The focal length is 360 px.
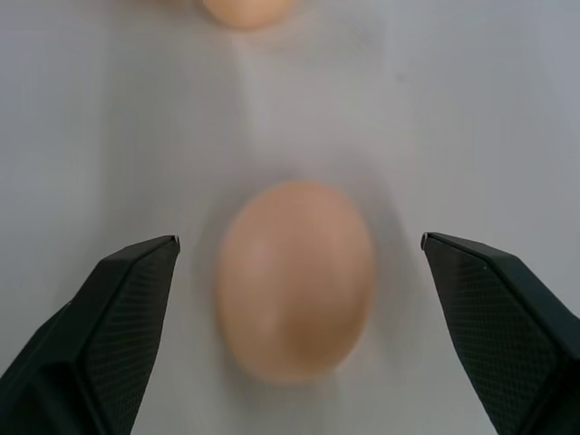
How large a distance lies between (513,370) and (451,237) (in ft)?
0.122

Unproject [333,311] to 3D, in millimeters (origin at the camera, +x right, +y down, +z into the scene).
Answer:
(14, 27, 103)

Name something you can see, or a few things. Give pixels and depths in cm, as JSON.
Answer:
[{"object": "egg", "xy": [295, 276], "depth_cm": 10.4}]

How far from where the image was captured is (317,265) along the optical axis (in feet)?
0.346

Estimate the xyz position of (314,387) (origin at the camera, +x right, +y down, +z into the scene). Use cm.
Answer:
(0.8, 4.9, 10.2)

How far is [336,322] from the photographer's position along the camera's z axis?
103 mm

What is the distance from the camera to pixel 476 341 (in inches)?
2.97

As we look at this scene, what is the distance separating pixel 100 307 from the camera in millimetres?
62

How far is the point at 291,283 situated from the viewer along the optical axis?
10.3 centimetres

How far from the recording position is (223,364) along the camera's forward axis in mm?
101

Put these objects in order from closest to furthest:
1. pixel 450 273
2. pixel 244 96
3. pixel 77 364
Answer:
1. pixel 77 364
2. pixel 450 273
3. pixel 244 96

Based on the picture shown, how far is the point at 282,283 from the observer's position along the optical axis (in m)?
0.103

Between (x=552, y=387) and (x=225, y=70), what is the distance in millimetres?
146

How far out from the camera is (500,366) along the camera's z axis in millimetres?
68

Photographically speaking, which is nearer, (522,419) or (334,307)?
(522,419)

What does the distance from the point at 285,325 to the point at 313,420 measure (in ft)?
0.091
